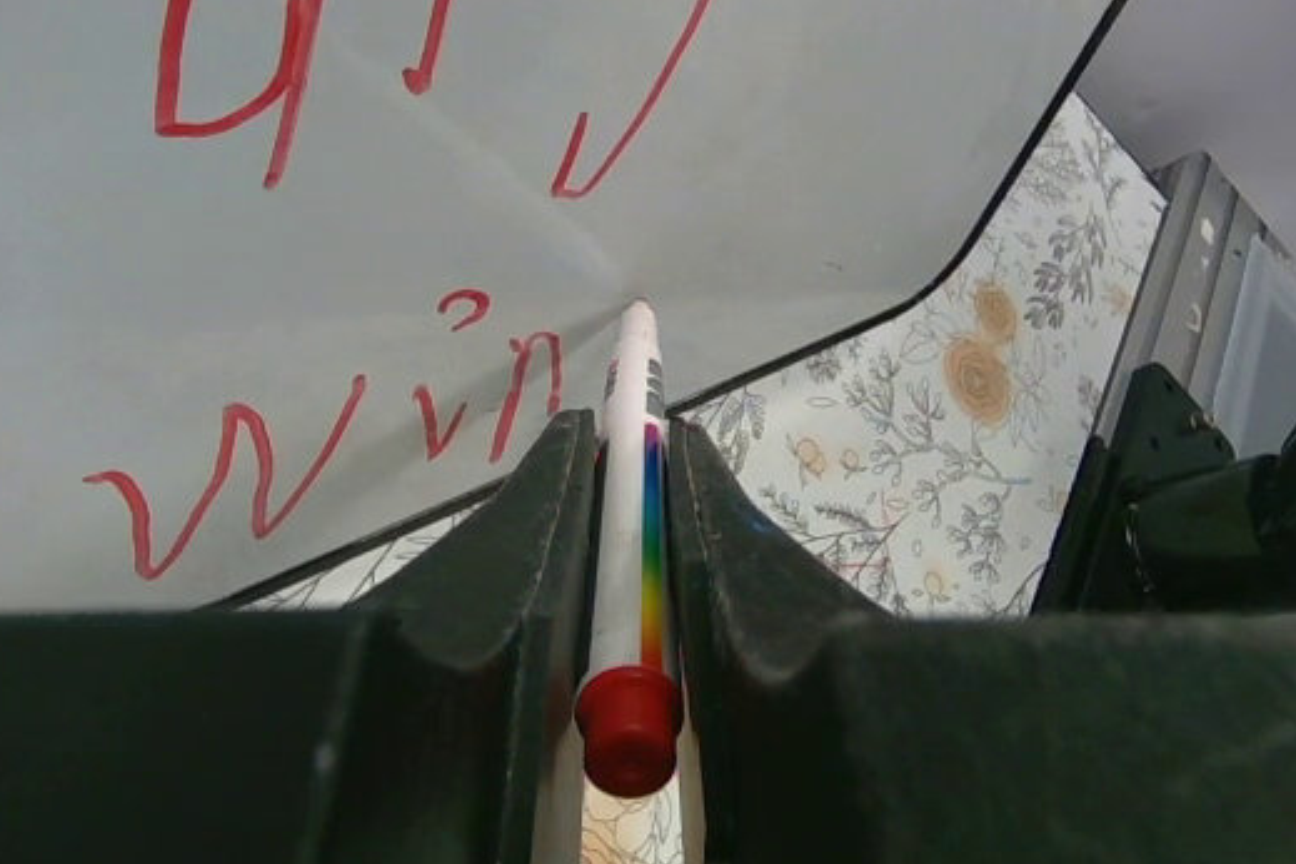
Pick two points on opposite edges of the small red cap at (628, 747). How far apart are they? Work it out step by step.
Physical size ≈ 1.1 cm
Opposite edges: (628, 667), (628, 797)
Size in the image = 797 − 667 = 130 px
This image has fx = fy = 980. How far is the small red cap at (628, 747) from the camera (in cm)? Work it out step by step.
Depth = focal length × physical size / size in the image = 980 × 1.1 / 130 = 8.3 cm
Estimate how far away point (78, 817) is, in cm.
3.0
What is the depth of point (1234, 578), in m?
0.375
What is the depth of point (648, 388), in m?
0.161
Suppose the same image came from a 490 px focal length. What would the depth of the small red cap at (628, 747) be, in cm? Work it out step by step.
Depth = focal length × physical size / size in the image = 490 × 1.1 / 130 = 4.1 cm
